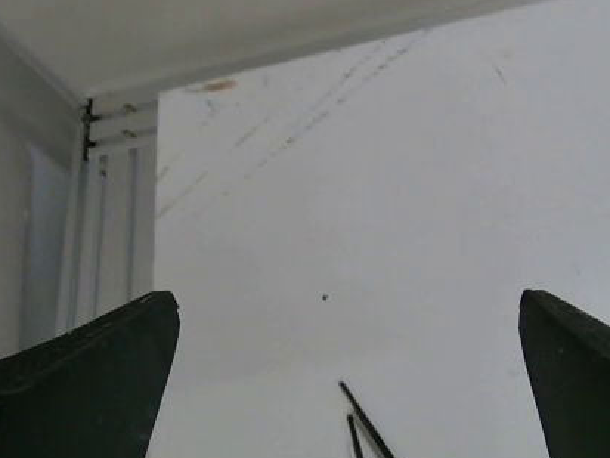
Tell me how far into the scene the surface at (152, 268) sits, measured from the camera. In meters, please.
about 0.470 m
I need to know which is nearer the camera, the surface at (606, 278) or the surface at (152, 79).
the surface at (606, 278)
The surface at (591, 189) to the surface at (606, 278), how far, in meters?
about 0.066 m
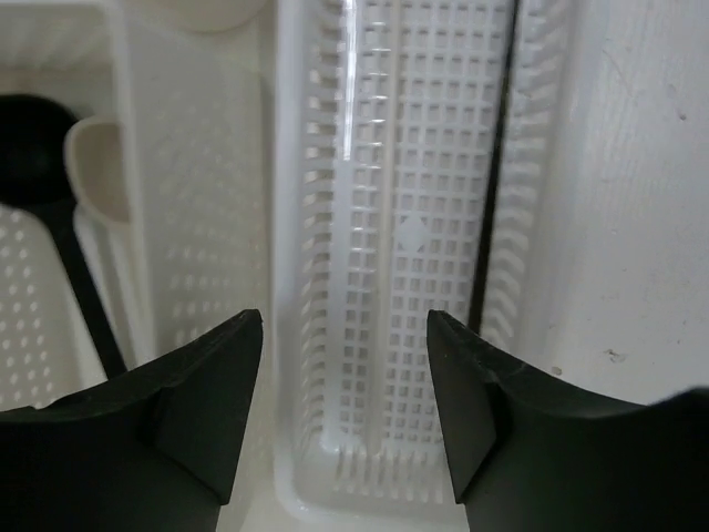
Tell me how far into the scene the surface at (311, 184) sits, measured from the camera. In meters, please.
about 0.187 m
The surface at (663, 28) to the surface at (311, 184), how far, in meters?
about 0.151 m
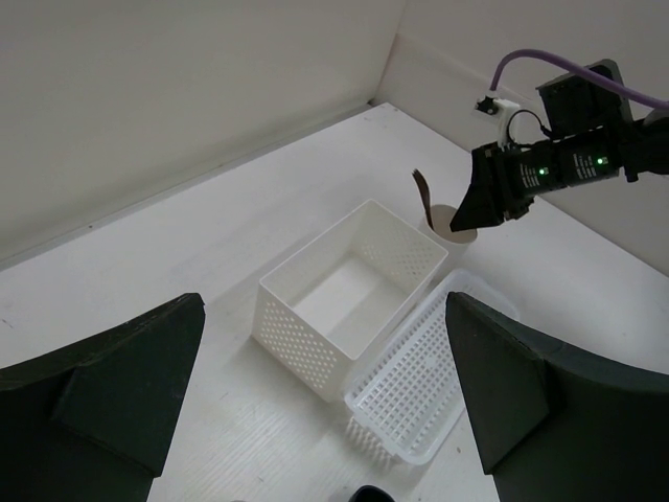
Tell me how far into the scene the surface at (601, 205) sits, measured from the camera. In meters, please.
about 0.759 m
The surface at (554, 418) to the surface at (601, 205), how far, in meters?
about 0.830 m
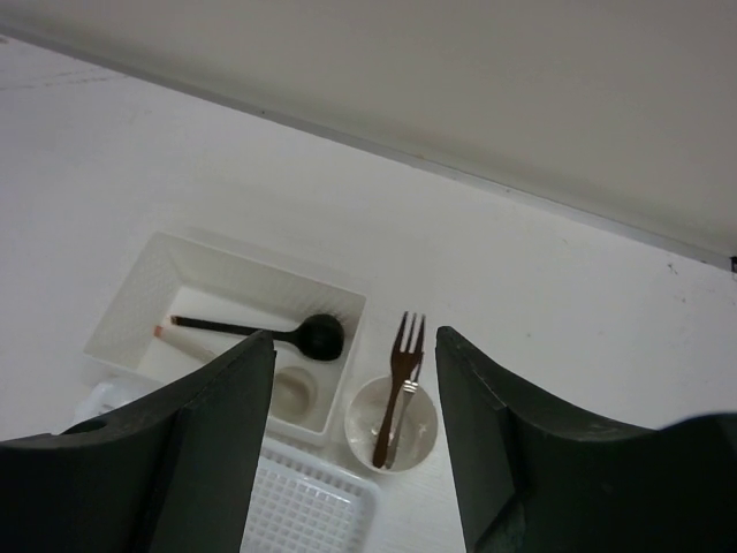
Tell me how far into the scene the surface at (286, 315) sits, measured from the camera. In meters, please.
about 0.466 m
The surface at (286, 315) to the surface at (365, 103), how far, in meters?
about 0.277 m
